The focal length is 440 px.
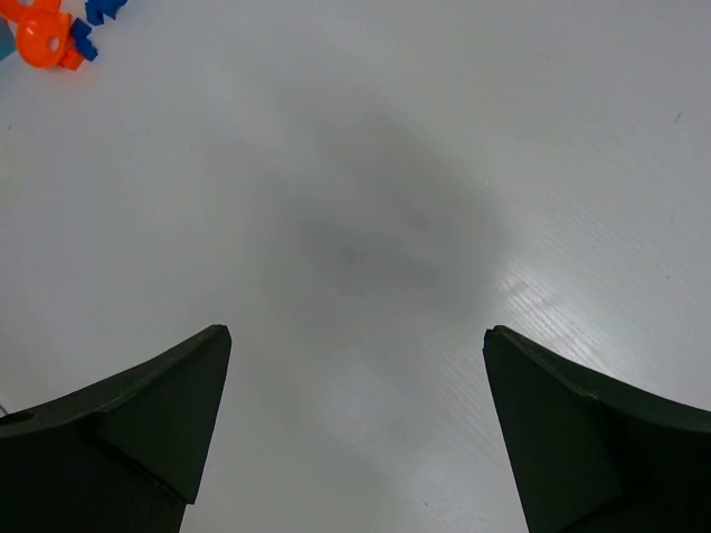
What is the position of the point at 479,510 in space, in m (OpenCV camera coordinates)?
(0.092, 0.181, 0.321)

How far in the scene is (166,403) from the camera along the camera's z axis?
101 mm

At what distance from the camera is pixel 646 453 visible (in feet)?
0.21

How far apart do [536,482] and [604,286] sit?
22.8cm

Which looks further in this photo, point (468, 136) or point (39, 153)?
point (39, 153)

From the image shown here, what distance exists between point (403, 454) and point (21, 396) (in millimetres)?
355

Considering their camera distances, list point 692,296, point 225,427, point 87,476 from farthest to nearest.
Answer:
point 225,427, point 692,296, point 87,476

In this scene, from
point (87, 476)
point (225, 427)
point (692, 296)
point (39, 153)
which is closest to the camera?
point (87, 476)

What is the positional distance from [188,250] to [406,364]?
0.20 meters

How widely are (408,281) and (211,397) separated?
0.21 meters

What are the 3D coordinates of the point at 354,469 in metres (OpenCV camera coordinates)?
(0.000, 0.159, 0.340)

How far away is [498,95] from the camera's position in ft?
0.99

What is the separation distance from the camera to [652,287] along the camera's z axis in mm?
286

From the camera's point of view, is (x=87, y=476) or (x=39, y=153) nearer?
(x=87, y=476)

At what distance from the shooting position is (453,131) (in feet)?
1.01

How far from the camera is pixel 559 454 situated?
0.306ft

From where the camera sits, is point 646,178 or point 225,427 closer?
point 646,178

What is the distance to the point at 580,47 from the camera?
0.29 meters

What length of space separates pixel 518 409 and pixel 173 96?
1.153ft

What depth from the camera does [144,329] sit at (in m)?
0.37

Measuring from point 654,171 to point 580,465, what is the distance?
0.881 feet

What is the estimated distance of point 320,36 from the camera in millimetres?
326

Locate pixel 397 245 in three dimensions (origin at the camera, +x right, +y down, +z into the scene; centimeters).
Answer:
(3.1, -1.5, 32.2)
